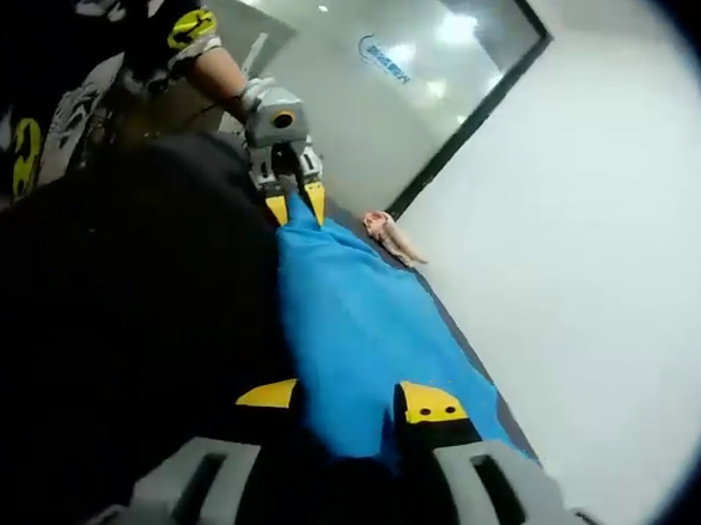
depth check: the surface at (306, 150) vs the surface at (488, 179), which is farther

surface at (488, 179)

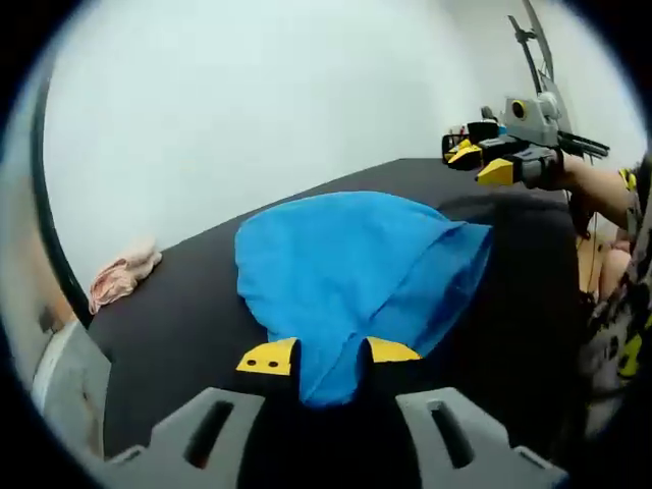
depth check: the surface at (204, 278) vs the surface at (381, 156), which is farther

surface at (381, 156)

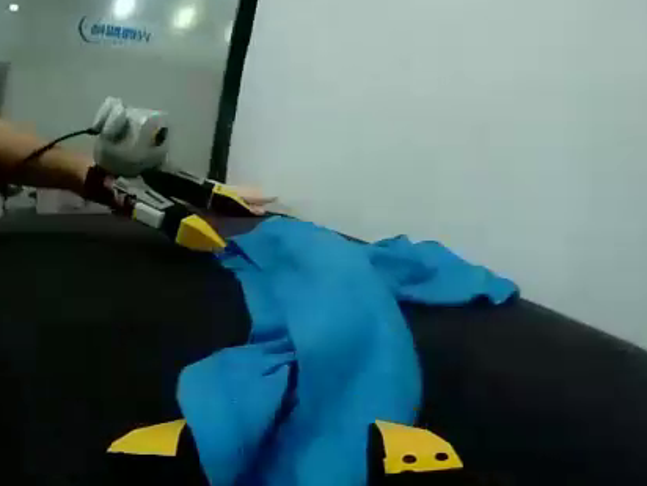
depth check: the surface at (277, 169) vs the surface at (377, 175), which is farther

surface at (277, 169)

